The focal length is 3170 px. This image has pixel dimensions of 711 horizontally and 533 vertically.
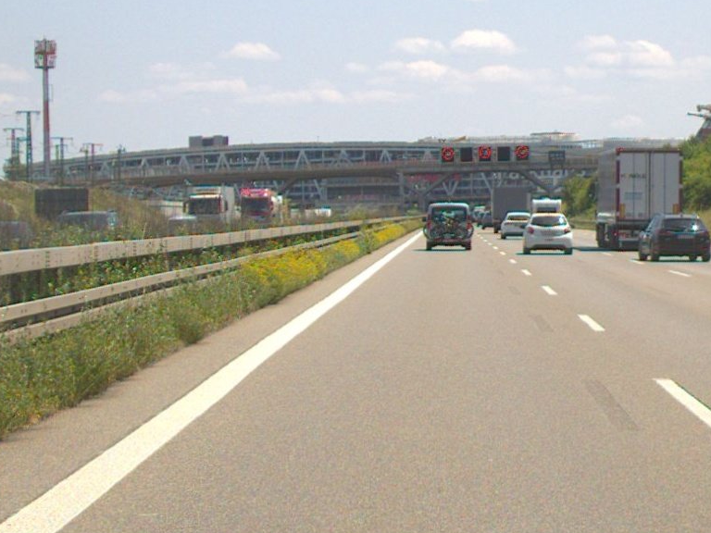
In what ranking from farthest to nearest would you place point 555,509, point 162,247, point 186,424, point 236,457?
1. point 162,247
2. point 186,424
3. point 236,457
4. point 555,509

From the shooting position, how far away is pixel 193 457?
19.4 metres

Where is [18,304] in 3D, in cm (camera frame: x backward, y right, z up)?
(-2425, -257, -29)

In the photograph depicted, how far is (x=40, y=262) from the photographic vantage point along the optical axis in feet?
86.8

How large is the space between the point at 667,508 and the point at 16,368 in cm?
705

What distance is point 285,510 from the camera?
15.9 m

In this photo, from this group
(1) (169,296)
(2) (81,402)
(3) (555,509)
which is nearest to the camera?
(3) (555,509)

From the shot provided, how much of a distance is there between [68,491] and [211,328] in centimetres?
1809

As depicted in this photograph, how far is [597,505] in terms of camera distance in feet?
53.7

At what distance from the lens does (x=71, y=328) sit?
26317 mm

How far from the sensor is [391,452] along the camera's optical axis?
19.6 m

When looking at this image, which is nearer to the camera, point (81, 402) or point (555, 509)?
point (555, 509)

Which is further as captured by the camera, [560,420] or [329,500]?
[560,420]

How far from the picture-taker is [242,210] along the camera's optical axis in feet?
166

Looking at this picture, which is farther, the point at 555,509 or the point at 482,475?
the point at 482,475

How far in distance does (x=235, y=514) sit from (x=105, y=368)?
9296 mm

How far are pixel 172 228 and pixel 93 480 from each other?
23.5 meters

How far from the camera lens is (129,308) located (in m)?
29.9

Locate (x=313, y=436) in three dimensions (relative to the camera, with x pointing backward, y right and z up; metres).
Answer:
(-21.05, -0.28, -1.12)

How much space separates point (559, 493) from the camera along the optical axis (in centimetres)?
1689

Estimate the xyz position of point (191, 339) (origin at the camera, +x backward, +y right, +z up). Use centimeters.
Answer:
(-3289, -170, -75)

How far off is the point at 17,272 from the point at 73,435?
4137 millimetres

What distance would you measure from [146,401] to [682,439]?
523cm
